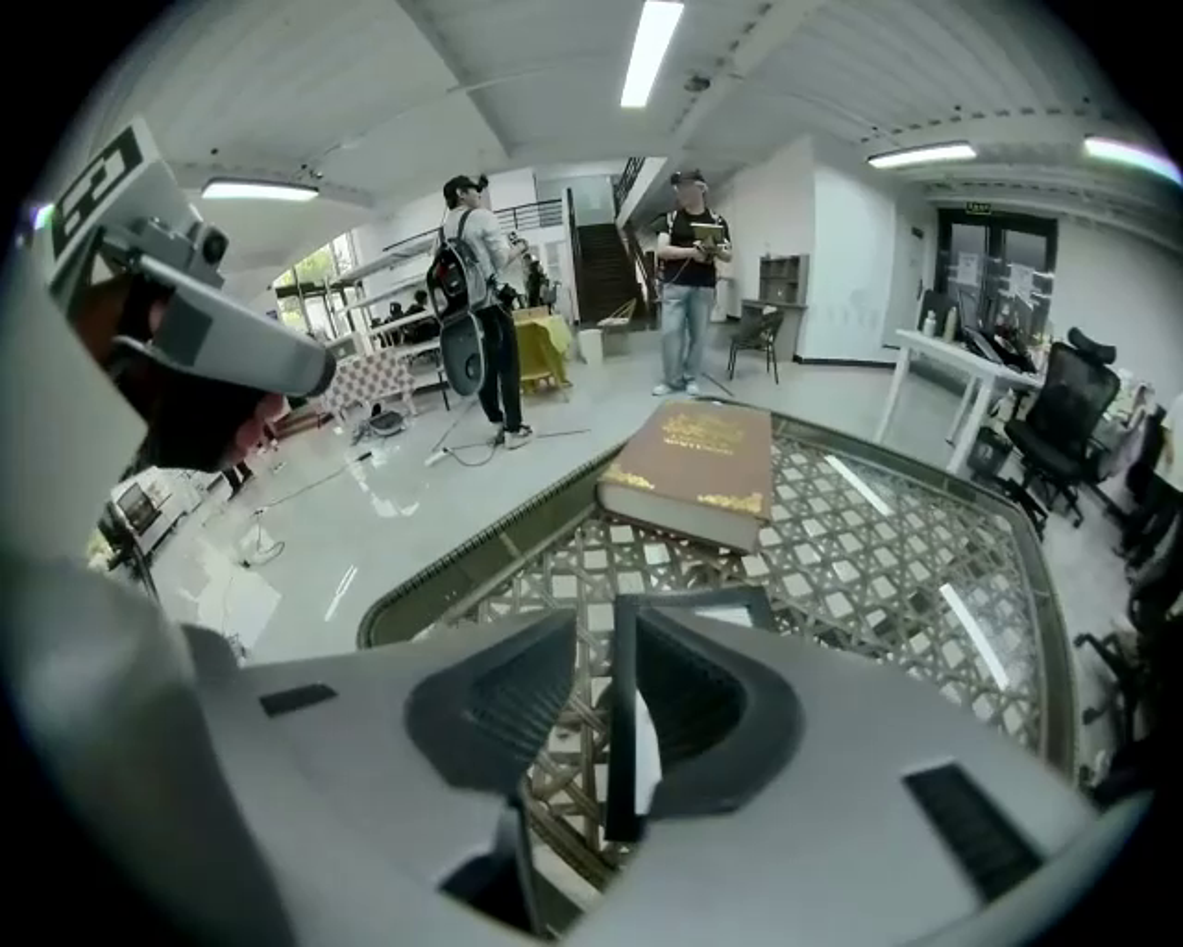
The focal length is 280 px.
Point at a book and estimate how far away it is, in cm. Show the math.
Location: (694, 472)
Edge pixels: (625, 447), (772, 487)
Span in the image = √((772 - 625)² + (487 - 447)²) = 152 px
Physical span ≈ 14.8 cm
Distance = focal length · physical span / span in the image = 280 · 14.8 / 152 = 27.3 cm
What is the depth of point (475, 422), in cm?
225.7
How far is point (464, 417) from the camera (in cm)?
239.1
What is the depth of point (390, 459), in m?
1.910
